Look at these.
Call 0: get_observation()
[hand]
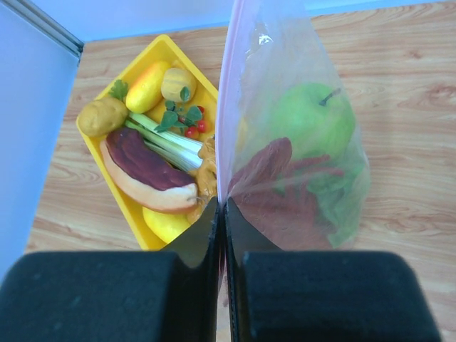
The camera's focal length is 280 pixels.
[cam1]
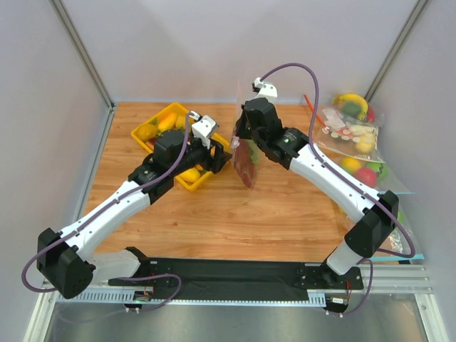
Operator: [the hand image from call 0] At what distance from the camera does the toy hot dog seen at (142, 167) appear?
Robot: 434 mm
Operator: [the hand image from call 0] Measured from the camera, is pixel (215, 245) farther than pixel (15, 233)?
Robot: No
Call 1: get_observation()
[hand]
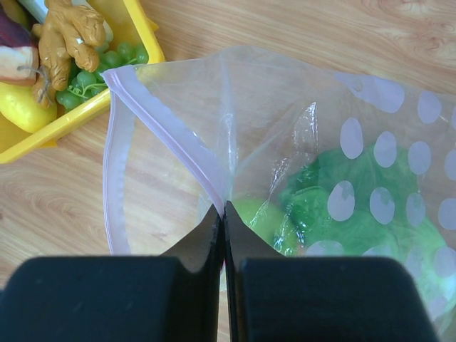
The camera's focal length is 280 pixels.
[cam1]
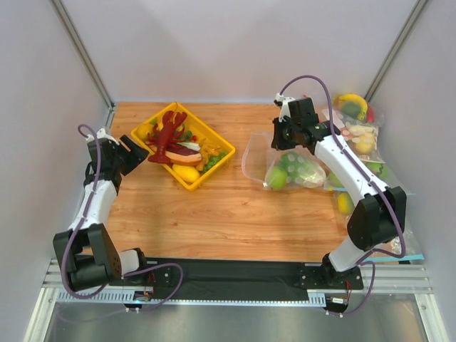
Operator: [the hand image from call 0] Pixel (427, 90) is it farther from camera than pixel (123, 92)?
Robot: No
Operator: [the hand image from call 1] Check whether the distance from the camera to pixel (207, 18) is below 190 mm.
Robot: No
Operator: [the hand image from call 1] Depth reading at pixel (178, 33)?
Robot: 319 mm
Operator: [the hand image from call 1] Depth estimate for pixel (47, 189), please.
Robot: 387 mm
